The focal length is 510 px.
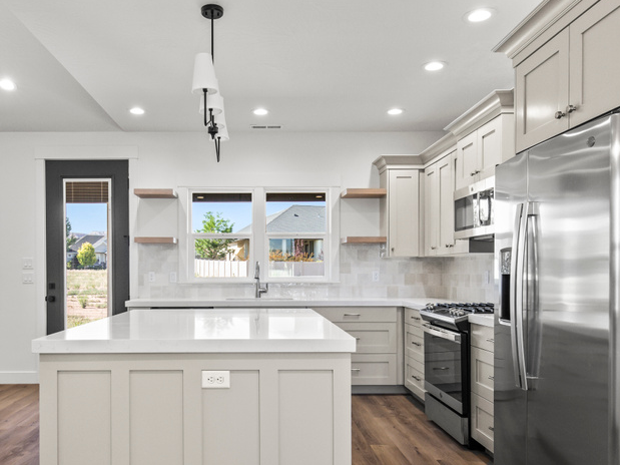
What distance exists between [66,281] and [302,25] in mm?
3600

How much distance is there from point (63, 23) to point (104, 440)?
7.54ft

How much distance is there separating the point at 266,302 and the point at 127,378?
288 cm

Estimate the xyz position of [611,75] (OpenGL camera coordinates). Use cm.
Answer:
(105, 54, -198)

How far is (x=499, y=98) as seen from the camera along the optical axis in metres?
3.56

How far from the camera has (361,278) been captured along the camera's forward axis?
5373 mm

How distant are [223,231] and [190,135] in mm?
1060

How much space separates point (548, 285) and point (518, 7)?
1674 millimetres

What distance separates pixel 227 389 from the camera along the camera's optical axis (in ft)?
6.52

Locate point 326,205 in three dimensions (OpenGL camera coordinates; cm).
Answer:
(15, 26, -545)

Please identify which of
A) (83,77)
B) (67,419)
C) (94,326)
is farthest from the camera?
(83,77)

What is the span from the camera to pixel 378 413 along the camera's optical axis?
4.20 metres

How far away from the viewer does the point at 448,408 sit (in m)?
3.64

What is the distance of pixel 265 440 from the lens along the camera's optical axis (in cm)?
198

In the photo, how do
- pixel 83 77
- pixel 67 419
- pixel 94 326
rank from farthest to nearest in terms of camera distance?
1. pixel 83 77
2. pixel 94 326
3. pixel 67 419

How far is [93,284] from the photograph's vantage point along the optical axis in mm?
5077

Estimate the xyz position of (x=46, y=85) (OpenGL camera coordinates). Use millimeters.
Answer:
(-2237, 1235, -4210)

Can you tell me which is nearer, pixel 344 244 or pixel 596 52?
pixel 596 52

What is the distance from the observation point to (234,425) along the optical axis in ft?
6.50

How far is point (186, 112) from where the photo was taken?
15.1 feet

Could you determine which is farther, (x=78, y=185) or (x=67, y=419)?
(x=78, y=185)

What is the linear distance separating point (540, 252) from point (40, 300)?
184 inches

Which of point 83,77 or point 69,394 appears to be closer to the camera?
point 69,394
